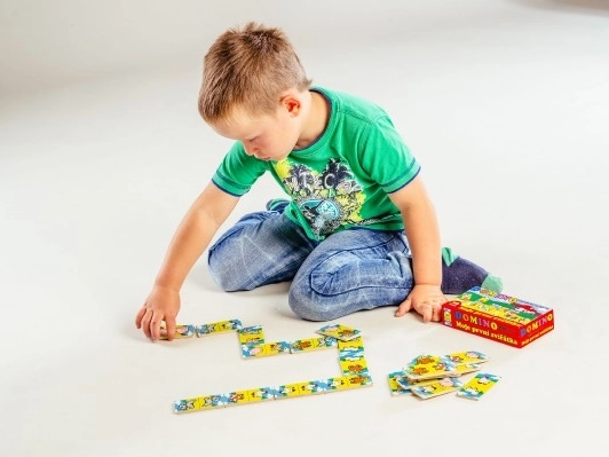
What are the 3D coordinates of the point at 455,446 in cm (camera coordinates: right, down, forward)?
(26, 38, 195)

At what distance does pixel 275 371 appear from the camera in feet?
7.53

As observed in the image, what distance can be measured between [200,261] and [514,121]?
54.1 inches

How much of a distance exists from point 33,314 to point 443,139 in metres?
1.57

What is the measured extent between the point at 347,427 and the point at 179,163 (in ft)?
6.10

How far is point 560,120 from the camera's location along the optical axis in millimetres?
3726

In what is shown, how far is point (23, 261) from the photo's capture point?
304 centimetres

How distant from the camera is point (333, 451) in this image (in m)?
1.97

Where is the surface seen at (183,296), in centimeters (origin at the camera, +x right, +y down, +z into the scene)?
(-29, 16, 271)

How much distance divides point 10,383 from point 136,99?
8.03 ft

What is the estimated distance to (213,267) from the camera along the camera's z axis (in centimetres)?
277

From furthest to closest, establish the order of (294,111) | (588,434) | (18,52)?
(18,52)
(294,111)
(588,434)

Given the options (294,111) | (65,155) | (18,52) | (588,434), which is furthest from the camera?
(18,52)

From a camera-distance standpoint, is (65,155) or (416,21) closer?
(65,155)

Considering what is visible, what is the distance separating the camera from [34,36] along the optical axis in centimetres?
512

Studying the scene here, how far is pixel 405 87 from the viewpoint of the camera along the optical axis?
14.3 ft

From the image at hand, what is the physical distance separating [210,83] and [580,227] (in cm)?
112

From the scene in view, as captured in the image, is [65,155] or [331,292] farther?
[65,155]

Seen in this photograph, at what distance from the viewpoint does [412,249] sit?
248 centimetres

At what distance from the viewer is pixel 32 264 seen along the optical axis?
3018 mm

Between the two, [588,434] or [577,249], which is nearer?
[588,434]

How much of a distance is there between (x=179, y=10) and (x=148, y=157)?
1682 mm

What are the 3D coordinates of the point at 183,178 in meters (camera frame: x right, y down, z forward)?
(-0.39, -0.16, 3.58)
